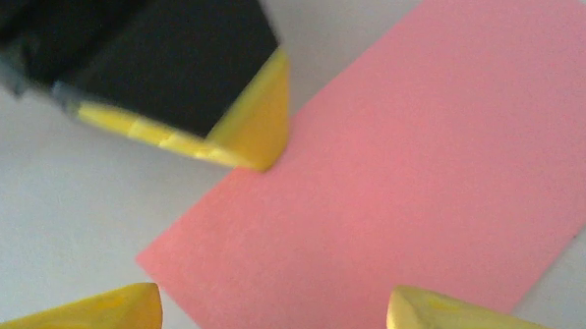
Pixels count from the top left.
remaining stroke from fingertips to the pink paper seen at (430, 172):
67 mm
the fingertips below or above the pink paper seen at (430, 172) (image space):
below
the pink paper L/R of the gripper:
right
